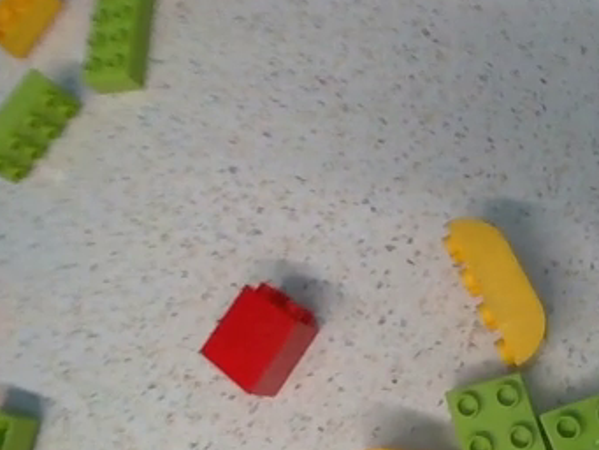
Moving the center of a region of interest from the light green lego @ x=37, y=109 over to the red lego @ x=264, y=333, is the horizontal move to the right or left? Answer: Right.
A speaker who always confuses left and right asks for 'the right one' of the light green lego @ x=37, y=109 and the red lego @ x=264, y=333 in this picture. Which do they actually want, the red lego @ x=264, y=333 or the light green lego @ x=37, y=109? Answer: The light green lego.
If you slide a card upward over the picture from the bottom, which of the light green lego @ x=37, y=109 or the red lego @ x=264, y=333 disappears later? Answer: The light green lego.
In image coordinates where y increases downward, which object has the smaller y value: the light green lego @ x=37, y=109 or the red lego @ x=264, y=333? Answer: The light green lego.
